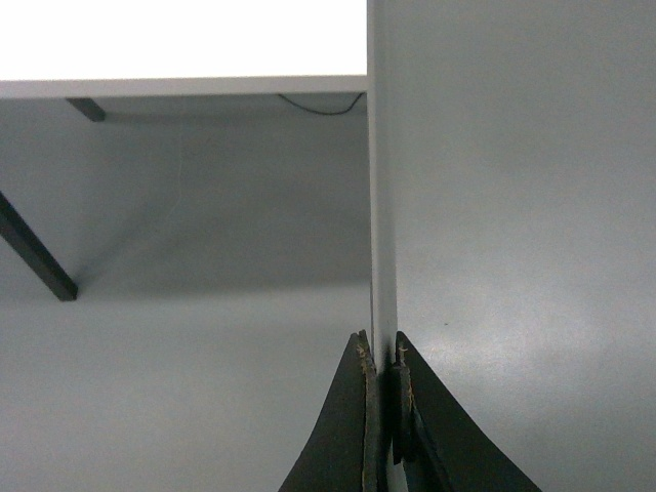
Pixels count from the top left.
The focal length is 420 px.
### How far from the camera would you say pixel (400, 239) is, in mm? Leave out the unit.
119

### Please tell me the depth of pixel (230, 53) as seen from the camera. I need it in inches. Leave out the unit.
13.8

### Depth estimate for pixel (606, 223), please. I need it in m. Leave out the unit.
0.123

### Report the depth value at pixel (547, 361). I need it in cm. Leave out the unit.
11.0

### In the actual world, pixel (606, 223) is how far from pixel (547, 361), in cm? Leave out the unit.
4.7

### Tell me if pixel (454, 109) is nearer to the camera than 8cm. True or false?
false

